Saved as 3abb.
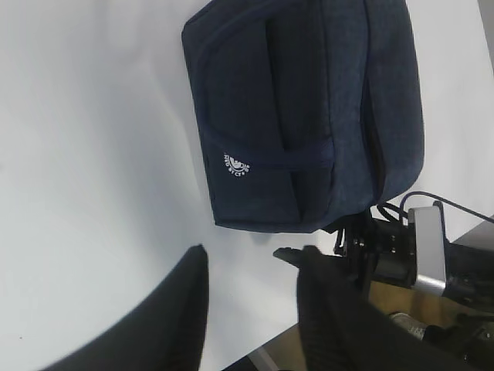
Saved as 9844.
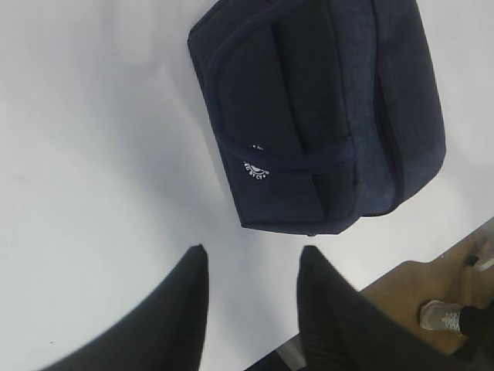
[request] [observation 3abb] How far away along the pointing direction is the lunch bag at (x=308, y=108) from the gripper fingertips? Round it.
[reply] Approx. 19 cm
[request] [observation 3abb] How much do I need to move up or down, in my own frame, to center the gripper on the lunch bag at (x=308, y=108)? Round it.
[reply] 2 cm up
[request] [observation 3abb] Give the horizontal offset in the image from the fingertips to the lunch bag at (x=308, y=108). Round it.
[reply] 4 cm right
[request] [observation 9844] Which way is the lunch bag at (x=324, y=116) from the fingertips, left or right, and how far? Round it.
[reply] 6 cm right
